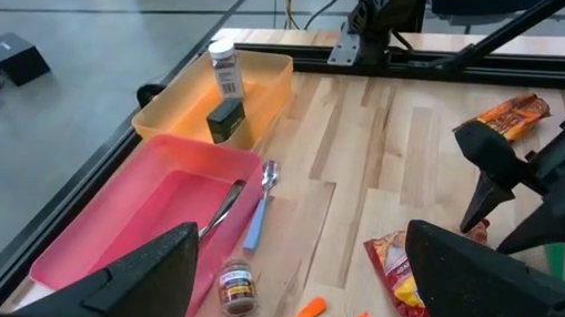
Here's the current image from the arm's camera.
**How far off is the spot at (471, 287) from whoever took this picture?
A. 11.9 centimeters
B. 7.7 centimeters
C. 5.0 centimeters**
B

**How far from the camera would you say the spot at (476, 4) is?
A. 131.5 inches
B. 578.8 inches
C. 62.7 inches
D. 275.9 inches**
C

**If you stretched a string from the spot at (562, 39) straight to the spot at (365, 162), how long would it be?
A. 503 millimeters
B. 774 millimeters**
A

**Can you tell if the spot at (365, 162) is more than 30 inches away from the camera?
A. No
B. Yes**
A

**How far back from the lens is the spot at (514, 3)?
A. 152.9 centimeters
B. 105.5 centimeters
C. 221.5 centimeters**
A

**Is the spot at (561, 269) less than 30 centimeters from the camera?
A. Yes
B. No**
B

